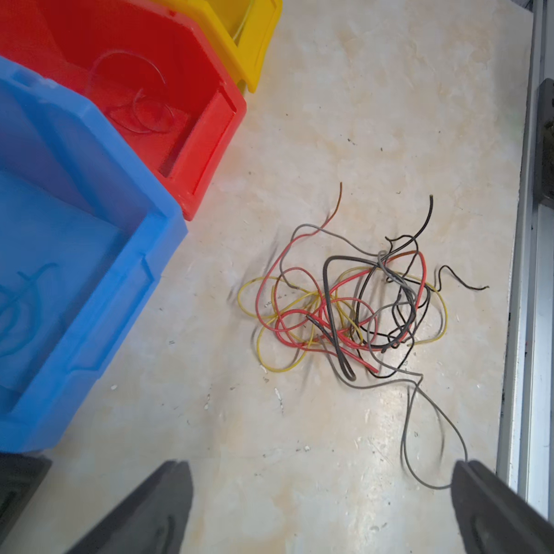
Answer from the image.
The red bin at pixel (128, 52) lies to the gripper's left.
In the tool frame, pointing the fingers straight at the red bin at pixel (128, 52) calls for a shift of 14.8 centimeters to the left and 13.7 centimeters up.
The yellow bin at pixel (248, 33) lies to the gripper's left.
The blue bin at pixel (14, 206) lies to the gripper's left.
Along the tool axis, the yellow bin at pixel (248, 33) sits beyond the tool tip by 27.8 centimeters.
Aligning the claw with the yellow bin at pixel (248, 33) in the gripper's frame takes 5.7 centimeters to the left and 15.6 centimeters up.
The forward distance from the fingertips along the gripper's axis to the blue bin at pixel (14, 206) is 17.2 centimeters.
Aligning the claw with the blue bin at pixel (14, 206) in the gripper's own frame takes 22.4 centimeters to the left and 3.8 centimeters up.
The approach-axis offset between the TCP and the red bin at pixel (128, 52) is 24.1 centimeters.
